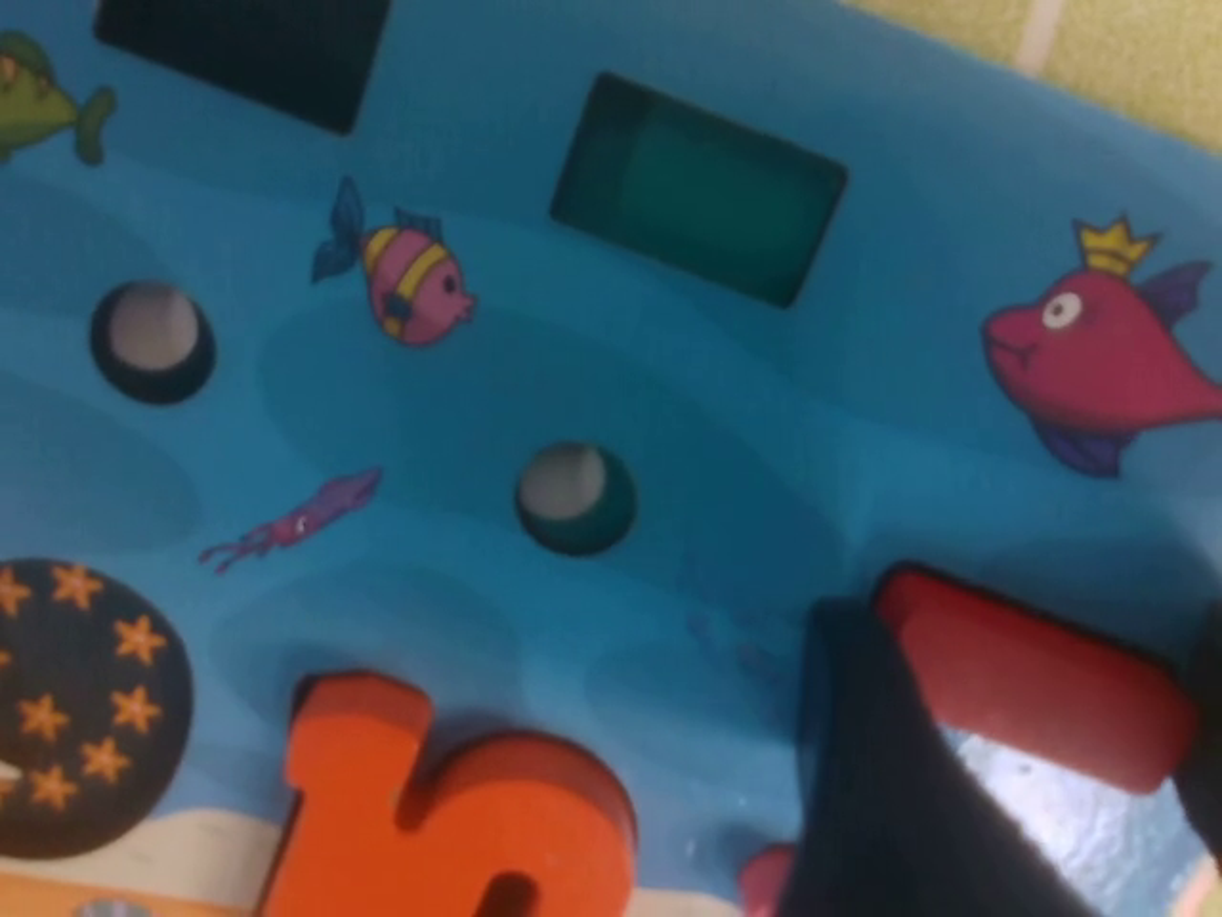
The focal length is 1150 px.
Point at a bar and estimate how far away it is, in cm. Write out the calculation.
Location: (1041, 673)
Opposite edges: (1005, 745), (1051, 621)
Apparent span = √((1051 − 1005)² + (745 − 621)²) = 132 px
Physical span ≈ 1.4 cm
Depth = focal length × physical span / apparent span = 1150 × 1.4 / 132 = 12.2 cm
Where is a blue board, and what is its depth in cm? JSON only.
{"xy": [480, 383], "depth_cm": 12.3}
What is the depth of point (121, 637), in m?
0.14
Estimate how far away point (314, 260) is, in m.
0.12
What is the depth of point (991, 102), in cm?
11.4
